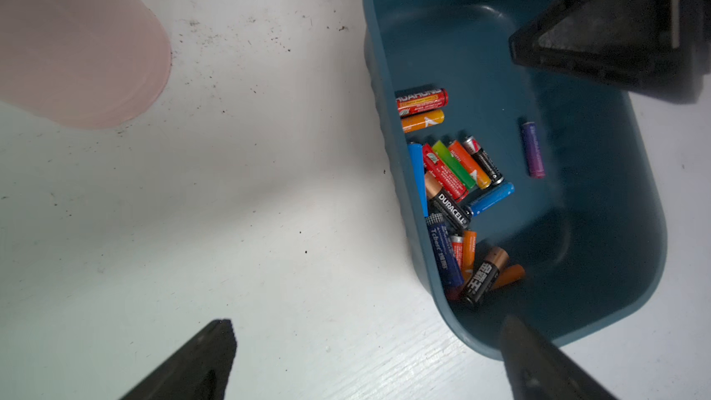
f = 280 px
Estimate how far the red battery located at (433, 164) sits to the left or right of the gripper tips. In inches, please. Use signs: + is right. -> 1.9
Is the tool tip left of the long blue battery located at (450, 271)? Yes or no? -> Yes
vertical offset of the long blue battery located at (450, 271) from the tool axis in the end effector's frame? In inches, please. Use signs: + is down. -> 2.6
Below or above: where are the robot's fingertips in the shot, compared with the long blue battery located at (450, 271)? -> Below
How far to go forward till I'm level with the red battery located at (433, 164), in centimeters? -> 12.9
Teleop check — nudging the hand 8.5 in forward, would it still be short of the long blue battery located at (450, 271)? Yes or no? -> No
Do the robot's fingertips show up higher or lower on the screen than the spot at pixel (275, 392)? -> Higher
